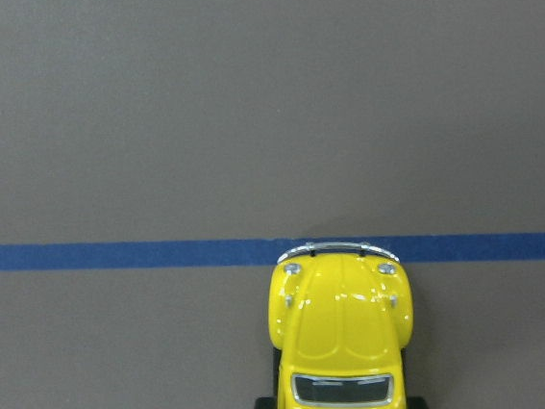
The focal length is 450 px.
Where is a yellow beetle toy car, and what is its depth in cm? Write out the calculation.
Location: (340, 297)
Opposite edges: (268, 325), (412, 325)
Size in pixels = 412 - 268 = 144 px
Real size ≈ 4.4 cm
Depth = focal length · real size / size in pixels = 450 · 4.4 / 144 = 13.8 cm
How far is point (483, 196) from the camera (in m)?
0.17
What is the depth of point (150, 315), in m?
0.17
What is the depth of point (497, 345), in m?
0.17
